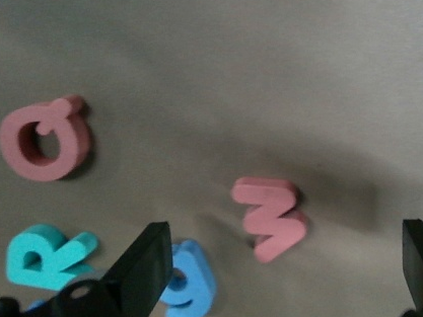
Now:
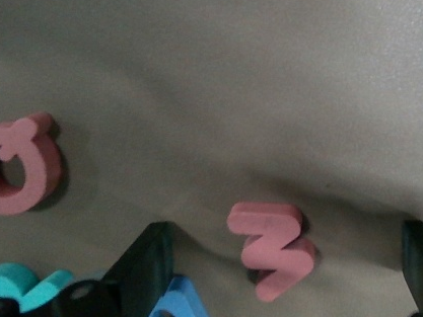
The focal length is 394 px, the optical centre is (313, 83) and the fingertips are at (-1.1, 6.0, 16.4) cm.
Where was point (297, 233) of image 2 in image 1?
[292, 204]
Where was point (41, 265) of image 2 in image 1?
[69, 227]
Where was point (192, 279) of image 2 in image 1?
[199, 241]
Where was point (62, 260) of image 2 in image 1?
[87, 223]
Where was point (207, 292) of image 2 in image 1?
[213, 251]
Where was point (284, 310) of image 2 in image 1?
[279, 270]
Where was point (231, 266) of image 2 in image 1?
[234, 231]
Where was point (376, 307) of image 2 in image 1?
[359, 270]
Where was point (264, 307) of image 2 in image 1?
[262, 266]
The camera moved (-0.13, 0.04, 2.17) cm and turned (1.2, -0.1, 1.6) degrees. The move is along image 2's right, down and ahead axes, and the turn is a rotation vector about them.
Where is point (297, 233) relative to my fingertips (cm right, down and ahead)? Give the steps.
In image 1: (292, 204)
Lens distortion: small
Without the rotation = (292, 204) rotated by (-1.2, 0.1, -1.6) degrees = (296, 214)
Parallax in y = 214 − 233 = -19 px
Pixels from centre = 214 − 83 = 131 px
Depth = (focal length × move down − pixels from centre × move ahead) ÷ parallax = (394 × 0.04 − 131 × 2.17) ÷ (-19) = (15.76 − 284.27) ÷ (-19) = -268.51 ÷ (-19) = 14.1 cm
Right of the camera = (x − centre x) × depth ÷ focal length = (297 − 313) × 14.1 ÷ 394 = -0.6 cm
Down from the camera = (y − centre y) × depth ÷ focal length = (233 − 83) × 14.1 ÷ 394 = 5.4 cm
Offset = (right, down, depth) − fingertips = (-0.6, 5.4, 14.1) − (-1.1, 6.0, 16.4) = (0.5, -0.6, -2.3) cm
Between the fingers? yes
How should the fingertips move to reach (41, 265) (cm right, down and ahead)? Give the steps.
In image 1: (69, 227)
Lens distortion: small
Without the rotation = (69, 227) rotated by (-1.2, 0.1, -1.6) degrees = (72, 243)
Parallax in x = 72 − 41 = 31 px
Pixels from centre = 72 − 313 = -241 px
Depth = (focal length × move right − pixels from centre × move ahead) ÷ parallax = (394 × (-0.13) − (-241) × 2.17) ÷ 31 = (-51.22 − (-522.97)) ÷ 31 = 471.75 ÷ 31 = 15.2 cm
Right of the camera ≈ -10.7 cm
Down from the camera ≈ 7.1 cm
Offset = (right, down, depth) − fingertips = (-10.7, 7.1, 15.2) − (-1.1, 6.0, 16.4) = (-9.6, 1.1, -1.2) cm
Between the fingers? no
